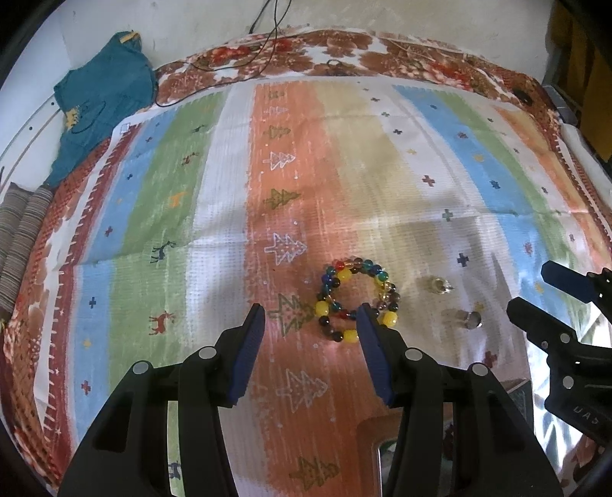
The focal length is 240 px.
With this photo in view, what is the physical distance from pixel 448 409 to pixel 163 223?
1.160 feet

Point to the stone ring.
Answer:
(439, 284)

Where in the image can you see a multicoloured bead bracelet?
[355,298]

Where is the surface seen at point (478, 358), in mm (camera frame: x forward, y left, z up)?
(174, -170, -107)

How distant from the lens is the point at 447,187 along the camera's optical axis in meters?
0.268

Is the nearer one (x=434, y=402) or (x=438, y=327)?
(x=434, y=402)

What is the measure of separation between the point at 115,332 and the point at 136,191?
218 millimetres

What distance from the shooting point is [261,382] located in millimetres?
172

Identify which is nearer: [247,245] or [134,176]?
[247,245]

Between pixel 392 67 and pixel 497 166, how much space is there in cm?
41.7

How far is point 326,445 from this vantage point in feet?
0.478

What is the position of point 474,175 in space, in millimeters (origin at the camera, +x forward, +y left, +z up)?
(283, -253, 118)

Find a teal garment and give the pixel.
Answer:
(103,96)

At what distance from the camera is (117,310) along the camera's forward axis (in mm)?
201

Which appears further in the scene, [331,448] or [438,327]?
[438,327]

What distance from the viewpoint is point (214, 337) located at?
192mm

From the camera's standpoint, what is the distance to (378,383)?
0.247ft

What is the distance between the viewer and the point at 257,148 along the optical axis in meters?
0.308

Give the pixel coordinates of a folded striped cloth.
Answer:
[19,245]

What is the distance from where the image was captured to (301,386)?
172mm

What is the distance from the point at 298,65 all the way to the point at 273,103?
234 millimetres
